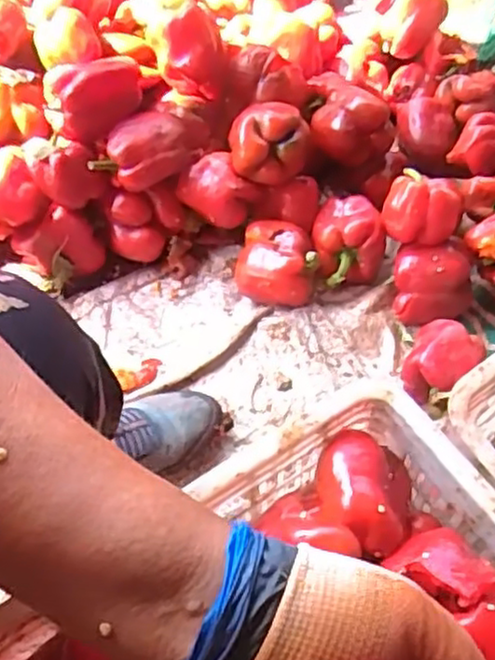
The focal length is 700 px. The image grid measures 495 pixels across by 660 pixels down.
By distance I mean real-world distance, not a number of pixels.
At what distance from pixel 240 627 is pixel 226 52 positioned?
2.586 ft

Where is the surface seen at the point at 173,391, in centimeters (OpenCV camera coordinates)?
(-8.3, 6.9, 82.6)

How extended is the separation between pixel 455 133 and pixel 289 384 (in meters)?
0.44

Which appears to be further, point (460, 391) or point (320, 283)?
point (320, 283)

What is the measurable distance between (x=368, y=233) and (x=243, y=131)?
0.20 metres

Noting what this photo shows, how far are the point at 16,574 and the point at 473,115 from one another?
2.856 feet

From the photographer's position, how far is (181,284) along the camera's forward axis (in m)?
0.94

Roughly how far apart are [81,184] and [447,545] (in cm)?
59.9

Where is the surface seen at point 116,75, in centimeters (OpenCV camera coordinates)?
(-15.5, -30.6, 84.8)

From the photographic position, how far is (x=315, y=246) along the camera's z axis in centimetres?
88.5

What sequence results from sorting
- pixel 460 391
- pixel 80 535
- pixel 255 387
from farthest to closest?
pixel 255 387, pixel 460 391, pixel 80 535

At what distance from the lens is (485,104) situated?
0.97 m

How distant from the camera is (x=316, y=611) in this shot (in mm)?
273

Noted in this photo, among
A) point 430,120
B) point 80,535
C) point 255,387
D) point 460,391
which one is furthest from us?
point 430,120

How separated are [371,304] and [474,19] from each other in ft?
2.67

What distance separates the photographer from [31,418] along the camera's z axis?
11.51 inches

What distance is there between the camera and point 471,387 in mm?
523

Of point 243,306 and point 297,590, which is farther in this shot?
point 243,306

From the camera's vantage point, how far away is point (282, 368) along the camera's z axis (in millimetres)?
868

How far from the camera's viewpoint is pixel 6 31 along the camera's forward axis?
2.749 ft

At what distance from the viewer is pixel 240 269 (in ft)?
2.90

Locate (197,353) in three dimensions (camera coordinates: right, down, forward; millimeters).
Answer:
(-60, 28, 877)

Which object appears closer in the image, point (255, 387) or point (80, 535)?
point (80, 535)
